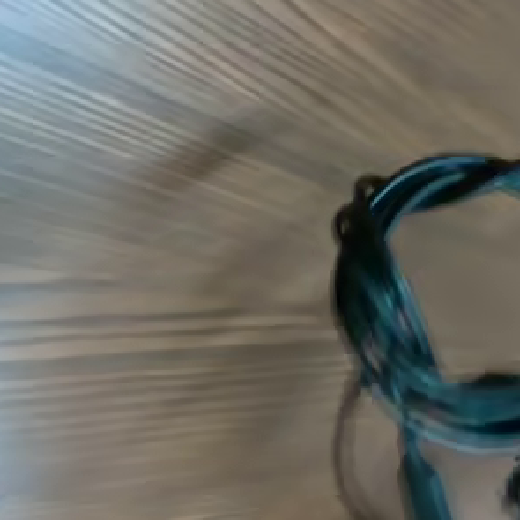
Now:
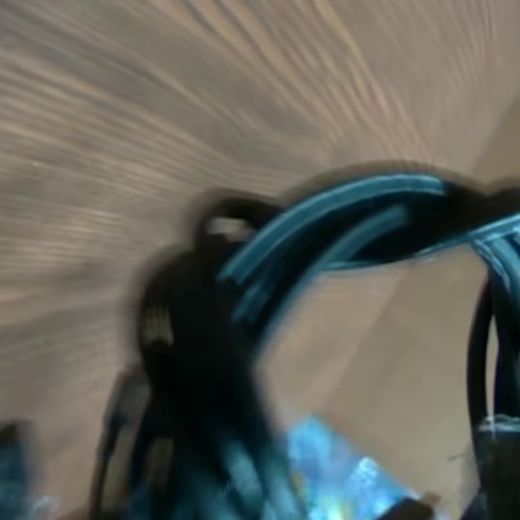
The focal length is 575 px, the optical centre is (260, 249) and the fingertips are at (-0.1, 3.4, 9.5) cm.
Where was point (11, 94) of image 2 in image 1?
[270, 189]
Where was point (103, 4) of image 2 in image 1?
[313, 135]
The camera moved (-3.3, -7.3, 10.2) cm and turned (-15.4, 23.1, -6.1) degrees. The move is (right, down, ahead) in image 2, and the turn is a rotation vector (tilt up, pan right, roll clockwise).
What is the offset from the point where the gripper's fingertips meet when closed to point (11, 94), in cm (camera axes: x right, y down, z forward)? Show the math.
Match in image 1: (270, 189)
Lens distortion: small
With the camera's turn undone = (270, 189) rotated by (15.4, -23.1, 6.1) degrees = (34, -2)
Shift in y = -2 - 94 = -96 px
Pixels from centre = -2 - 249 = -251 px
Depth = (focal length * move down - pixels from centre * move ahead) / shift = (575 * (-7.3) - (-251) * 10.2) / (-96) = (-4197.5 - (-2560.2)) / (-96) = -1637.3 / (-96) = 17.1 cm
Right of the camera = (x - centre x) * depth / focal length = (11 - 260) * 17.1 / 575 = -7.4 cm
Down from the camera = (y - centre y) * depth / focal length = (94 - 249) * 17.1 / 575 = -4.6 cm
From the fingertips = (right, down, depth) - fingertips = (-7.4, -4.6, 17.1) - (-0.1, 3.4, 9.5) = (-7.3, -8.0, 7.6) cm
Between the fingers? no
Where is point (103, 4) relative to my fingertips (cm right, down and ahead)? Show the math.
Match in image 1: (313, 135)
Lens distortion: small
With the camera's turn undone = (313, 135) rotated by (15.4, -23.1, 6.1) degrees = (91, -56)
Shift in y = -56 - 4 = -60 px
Pixels from centre = -56 - 249 = -305 px
Depth = (focal length * move down - pixels from centre * move ahead) / shift = (575 * (-7.3) - (-305) * 10.2) / (-60) = (-4197.5 - (-3111)) / (-60) = -1086.5 / (-60) = 18.1 cm
Right of the camera = (x - centre x) * depth / focal length = (103 - 260) * 18.1 / 575 = -4.9 cm
Down from the camera = (y - centre y) * depth / focal length = (4 - 249) * 18.1 / 575 = -7.7 cm
From the fingertips = (right, down, depth) - fingertips = (-4.9, -7.7, 18.1) - (-0.1, 3.4, 9.5) = (-4.8, -11.1, 8.6) cm
Between the fingers? no
